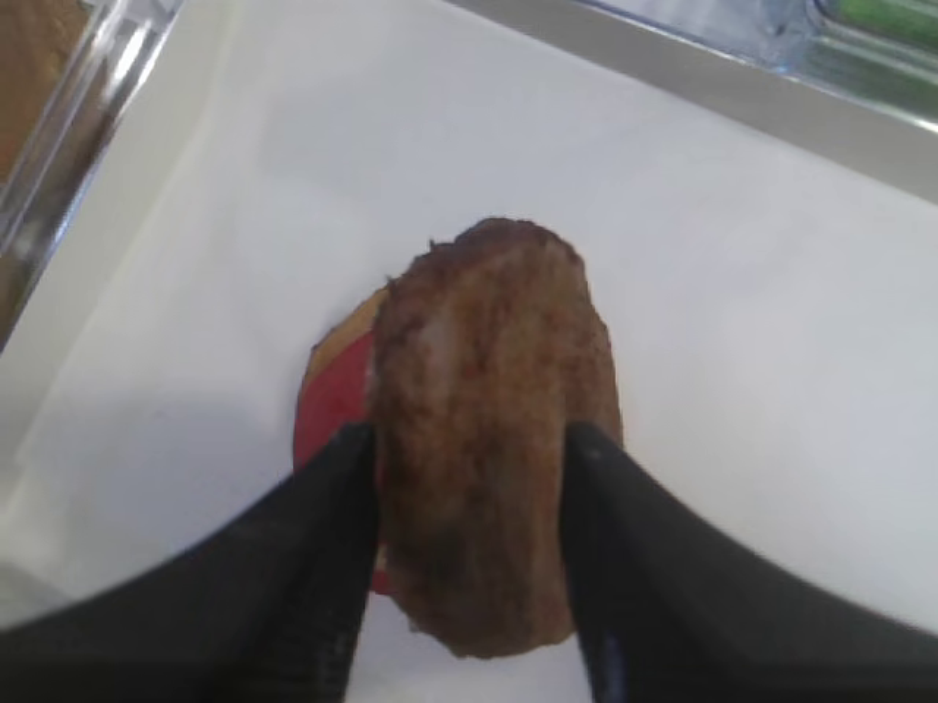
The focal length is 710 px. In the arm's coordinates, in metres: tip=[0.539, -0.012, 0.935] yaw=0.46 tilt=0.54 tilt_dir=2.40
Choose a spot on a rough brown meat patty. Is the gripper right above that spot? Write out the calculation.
Rough brown meat patty: pixel (484, 441)
Going straight down, the gripper lands at: (470, 476)
Offset right in the image ~ 0.003 m
Offset up in the image ~ 0.005 m
Image right, in the arm's axes = (cos(yaw), sin(yaw)) = (cos(0.46), sin(0.46)) = (0.896, 0.444)
Image up, in the arm's axes = (-sin(yaw), cos(yaw)) = (-0.444, 0.896)
Move = offset right * image right + offset up * image up = 0.003 * (0.896, 0.444) + 0.005 * (-0.444, 0.896) = (0.000, 0.006) m
Goal = tip + move = (0.539, -0.012) + (0.000, 0.006) = (0.539, -0.006) m
Length of the move = sqrt(0.000**2 + 0.006**2) = 0.006 m
Lined up (within 0.02 m)? 0.006 < 0.02, so yes
